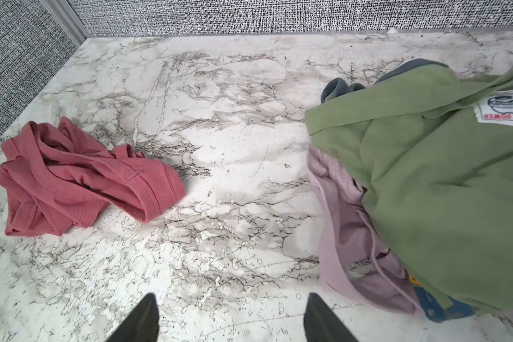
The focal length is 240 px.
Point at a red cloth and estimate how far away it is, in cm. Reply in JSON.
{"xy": [60, 176], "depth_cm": 35.9}
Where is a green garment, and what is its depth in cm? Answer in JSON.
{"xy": [471, 201], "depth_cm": 16.3}
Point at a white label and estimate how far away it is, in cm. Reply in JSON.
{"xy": [511, 107], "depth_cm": 19.4}
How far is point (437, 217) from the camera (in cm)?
17.4
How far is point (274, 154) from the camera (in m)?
0.35
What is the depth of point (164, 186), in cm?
33.1
